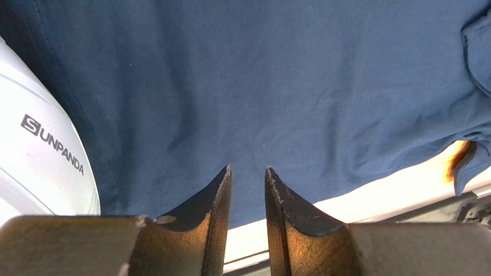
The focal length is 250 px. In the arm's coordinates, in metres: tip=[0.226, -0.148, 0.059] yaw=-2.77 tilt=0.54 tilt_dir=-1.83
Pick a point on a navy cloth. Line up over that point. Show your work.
Navy cloth: pixel (330, 90)
Going straight down, the gripper lands at: (225, 136)
Error right in the image: about 0.090 m
Error up in the image: about 0.030 m
Image right, in the arm's axes = (cos(yaw), sin(yaw)) = (cos(-2.77), sin(-2.77)) = (-0.932, -0.363)
Image up, in the arm's axes = (-sin(yaw), cos(yaw)) = (0.363, -0.932)
Move = error right * image right + error up * image up = 0.090 * (-0.932, -0.363) + 0.030 * (0.363, -0.932) = (-0.073, -0.061) m
Goal = tip + move = (0.226, -0.148) + (-0.073, -0.061) = (0.153, -0.209) m
Distance to move = sqrt((-0.073)^2 + (-0.061)^2) = 0.095 m
Already lined up (within 0.02 m)? 0.095 >= 0.02, so no
